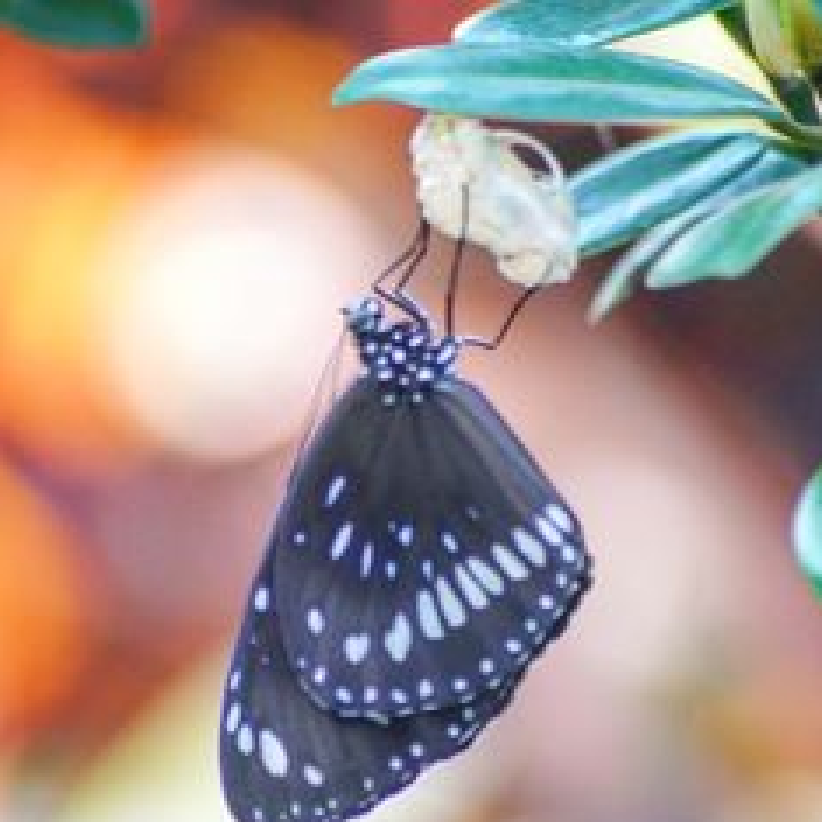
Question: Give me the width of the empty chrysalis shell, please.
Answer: Approximately 0.4 inches.

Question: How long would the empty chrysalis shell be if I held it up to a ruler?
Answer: I make the empty chrysalis shell about 0.7 inches.

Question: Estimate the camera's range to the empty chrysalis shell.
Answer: 12.2 inches from the camera.

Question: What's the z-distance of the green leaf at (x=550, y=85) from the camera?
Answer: Depth: 11.5 inches.

